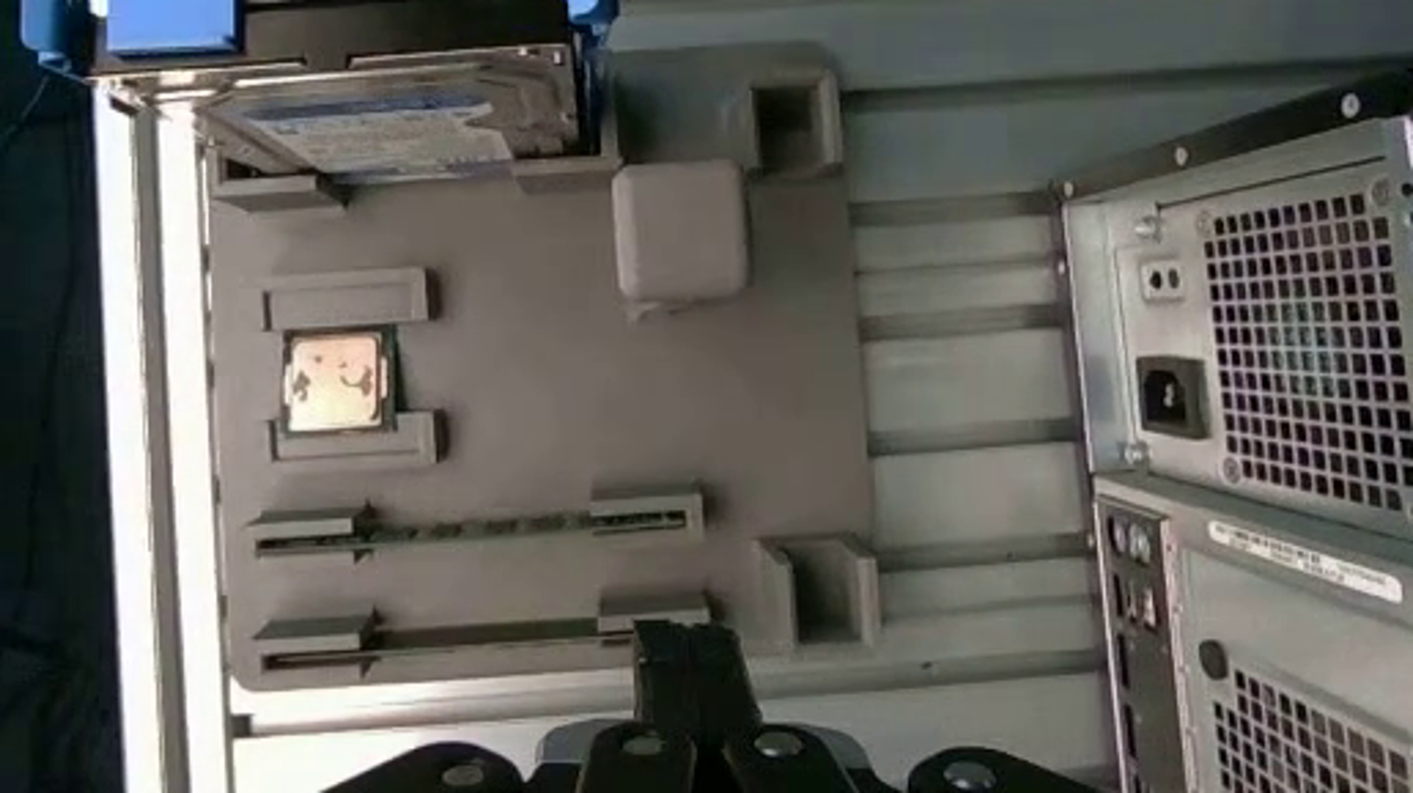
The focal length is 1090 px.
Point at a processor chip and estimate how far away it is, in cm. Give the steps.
Pixel: (333, 374)
Edges: (283, 382), (388, 382)
Apparent span = 388 - 283 = 105 px
Physical span ~ 3.4 cm
Depth = focal length * physical span / apparent span = 1090 * 3.4 / 105 = 35.3 cm
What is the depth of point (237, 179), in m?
0.334
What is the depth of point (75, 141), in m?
1.187
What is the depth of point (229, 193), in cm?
33.0
